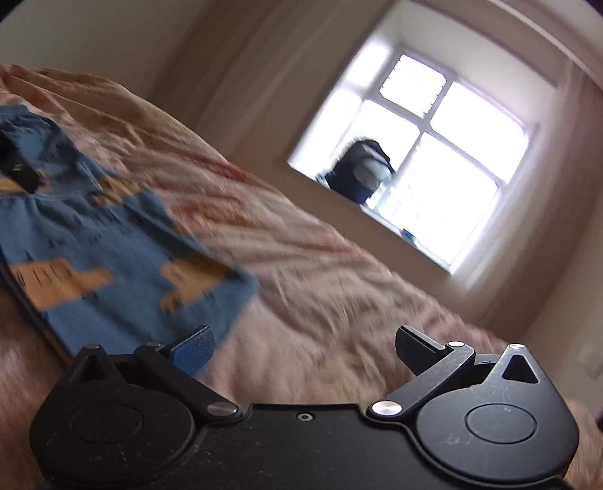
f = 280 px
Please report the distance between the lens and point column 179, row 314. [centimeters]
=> 16.6 centimeters.
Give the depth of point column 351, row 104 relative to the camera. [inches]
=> 82.0 inches.
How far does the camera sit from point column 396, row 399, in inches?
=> 2.4 inches.
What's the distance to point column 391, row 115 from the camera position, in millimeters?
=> 2253 millimeters.
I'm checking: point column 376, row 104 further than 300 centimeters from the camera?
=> No.
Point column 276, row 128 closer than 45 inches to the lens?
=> No.
